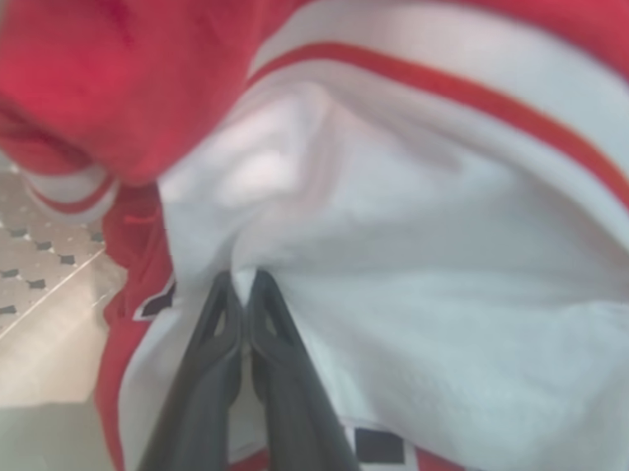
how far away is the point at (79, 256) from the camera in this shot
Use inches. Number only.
6.2
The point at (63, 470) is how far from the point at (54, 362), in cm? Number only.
5.0
